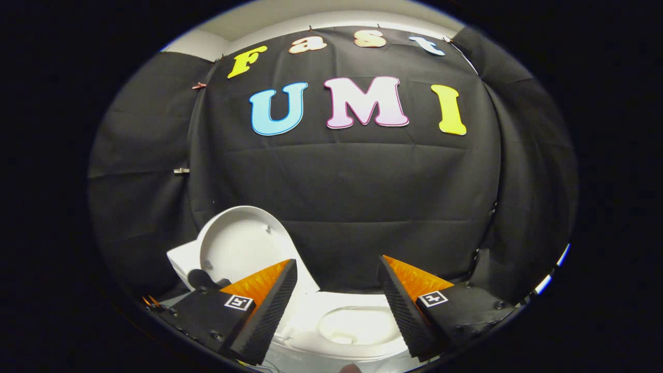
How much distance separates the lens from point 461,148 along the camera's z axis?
0.60 meters

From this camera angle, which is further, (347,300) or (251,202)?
(251,202)

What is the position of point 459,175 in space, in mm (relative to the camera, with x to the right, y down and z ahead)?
(573, -93, 632)

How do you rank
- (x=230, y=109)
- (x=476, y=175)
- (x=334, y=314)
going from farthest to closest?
1. (x=230, y=109)
2. (x=476, y=175)
3. (x=334, y=314)

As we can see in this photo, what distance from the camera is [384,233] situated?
28.74 inches

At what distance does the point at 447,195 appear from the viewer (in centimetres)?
65.8

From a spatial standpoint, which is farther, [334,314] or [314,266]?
[314,266]

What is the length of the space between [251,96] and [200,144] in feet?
1.48

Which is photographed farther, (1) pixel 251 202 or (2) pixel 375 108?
(1) pixel 251 202

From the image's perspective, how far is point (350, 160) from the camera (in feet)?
2.26

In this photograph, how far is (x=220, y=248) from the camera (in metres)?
0.28

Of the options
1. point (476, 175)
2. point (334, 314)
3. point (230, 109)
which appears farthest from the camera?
point (230, 109)

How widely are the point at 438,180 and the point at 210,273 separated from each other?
860 millimetres

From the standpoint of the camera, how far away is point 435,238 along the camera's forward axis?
702mm

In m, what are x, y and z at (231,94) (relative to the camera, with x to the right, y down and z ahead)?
(-0.618, -0.669, 0.689)

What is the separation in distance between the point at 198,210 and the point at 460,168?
1445mm

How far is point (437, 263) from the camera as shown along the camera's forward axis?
72.3 centimetres

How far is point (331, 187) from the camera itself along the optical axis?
2.364 ft

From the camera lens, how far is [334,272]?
80.3 cm

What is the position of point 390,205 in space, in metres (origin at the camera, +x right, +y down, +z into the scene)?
(0.234, 0.059, 0.703)

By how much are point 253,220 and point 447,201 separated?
778 millimetres

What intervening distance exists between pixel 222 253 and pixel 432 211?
791 millimetres

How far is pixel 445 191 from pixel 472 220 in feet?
0.88
